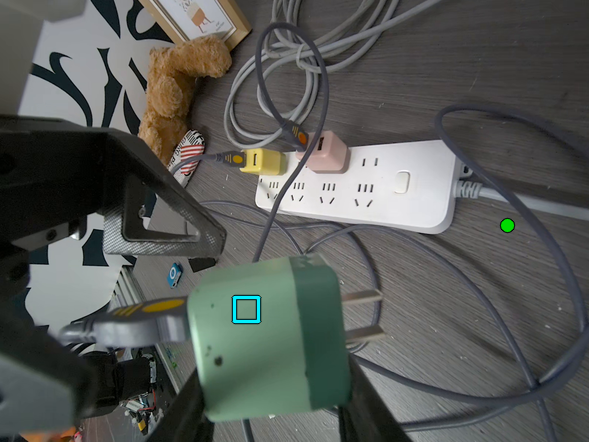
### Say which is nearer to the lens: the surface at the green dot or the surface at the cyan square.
The surface at the cyan square.

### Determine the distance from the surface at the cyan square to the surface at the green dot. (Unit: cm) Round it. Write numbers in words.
Twenty-three centimetres.

